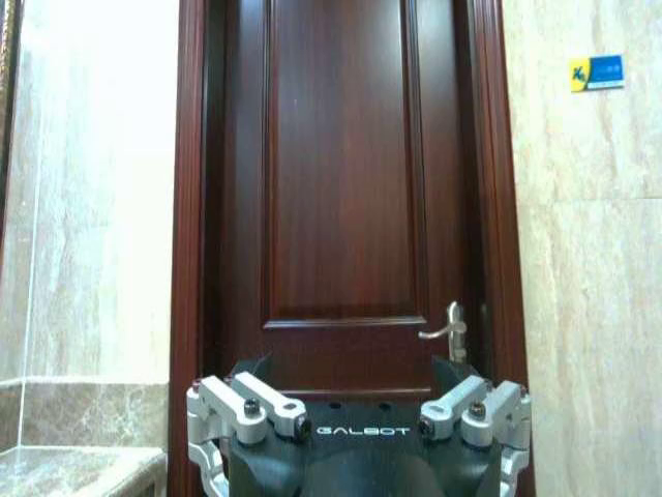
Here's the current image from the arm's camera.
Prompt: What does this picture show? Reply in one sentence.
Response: A dark reddish-brown door with a silver handle is set between pale stone-look walls, with a black and silver robot gripper in the foreground.

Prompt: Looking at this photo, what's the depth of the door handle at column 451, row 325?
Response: 83.0 cm

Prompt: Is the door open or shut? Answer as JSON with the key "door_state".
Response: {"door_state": "shut"}

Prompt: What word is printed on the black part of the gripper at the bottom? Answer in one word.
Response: GALBOT

